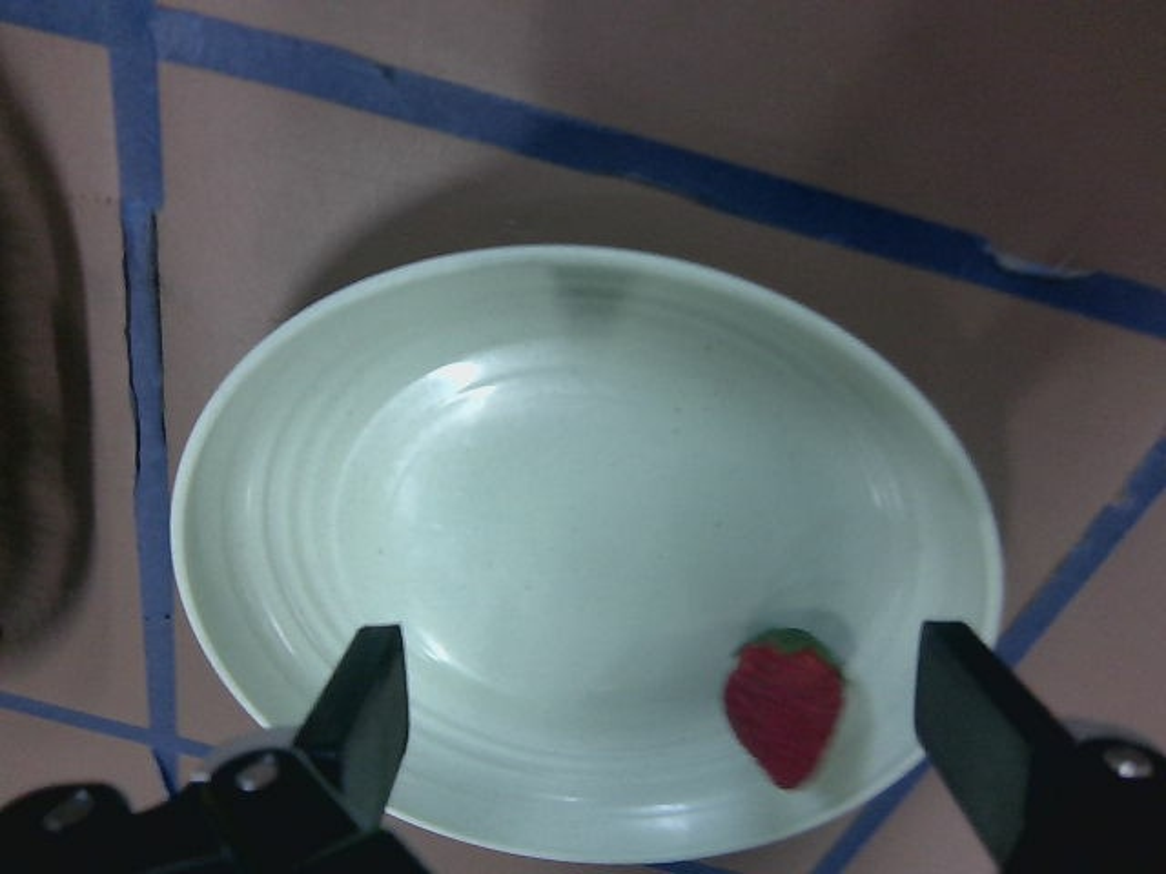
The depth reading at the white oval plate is 8.2 in.
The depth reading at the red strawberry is 9.0 in.
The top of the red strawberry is 0.9 in above the tabletop.
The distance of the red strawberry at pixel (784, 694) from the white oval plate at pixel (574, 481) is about 3.3 in.
